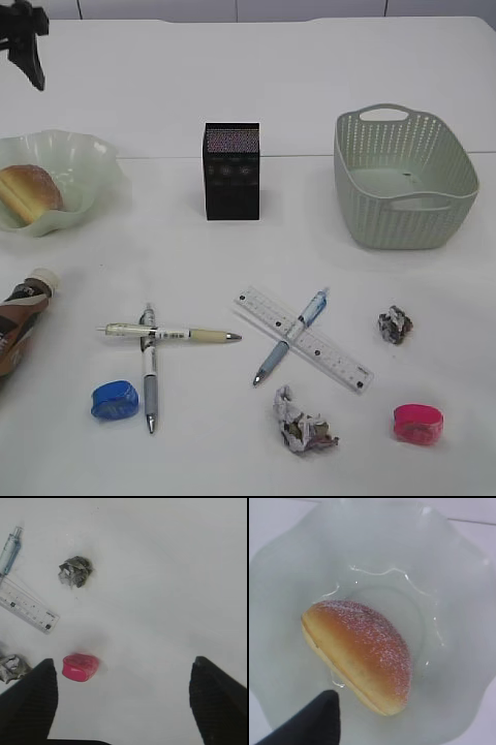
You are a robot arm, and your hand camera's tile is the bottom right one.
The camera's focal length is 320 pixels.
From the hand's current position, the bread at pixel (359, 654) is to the left.
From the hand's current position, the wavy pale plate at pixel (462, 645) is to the right.
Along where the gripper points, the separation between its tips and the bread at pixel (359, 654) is 12.0 cm.
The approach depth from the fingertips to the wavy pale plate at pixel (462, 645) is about 17.6 cm.
